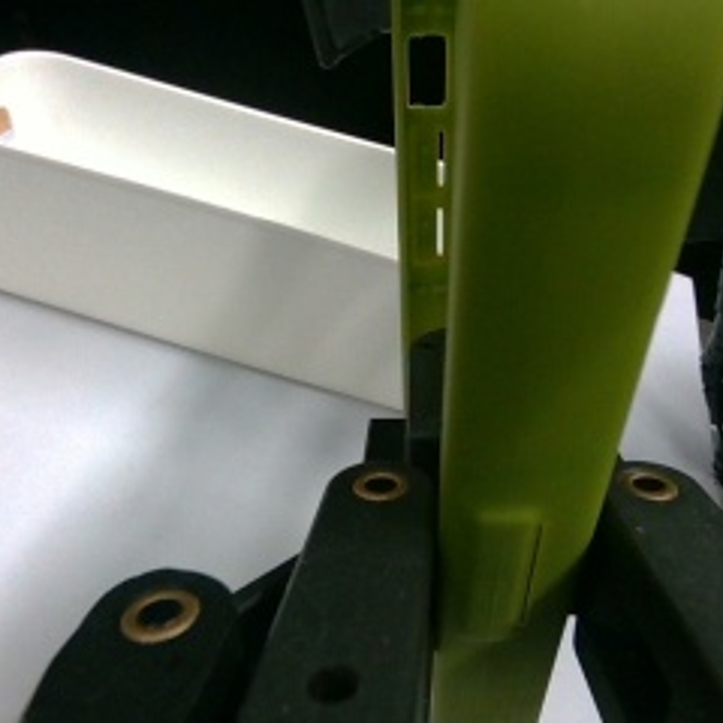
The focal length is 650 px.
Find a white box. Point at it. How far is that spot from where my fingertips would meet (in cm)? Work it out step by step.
Where the fingertips would meet: at (475, 400), depth ≈ 11.2 cm
White box: at (179, 215), depth ≈ 27.5 cm
Forward = object depth − fingertip depth = 27.5 − 11.2 = 16.3 cm
Right of the fingertips ≈ -11.0 cm
Down from the fingertips ≈ -6.8 cm
Straight-line distance = √(forward² + right² + down²) = √(16.3² + (-11.0)² + (-6.8)²) = 20.8 cm
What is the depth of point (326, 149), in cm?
33.9
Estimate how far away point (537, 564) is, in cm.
7.2
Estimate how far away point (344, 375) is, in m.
0.320
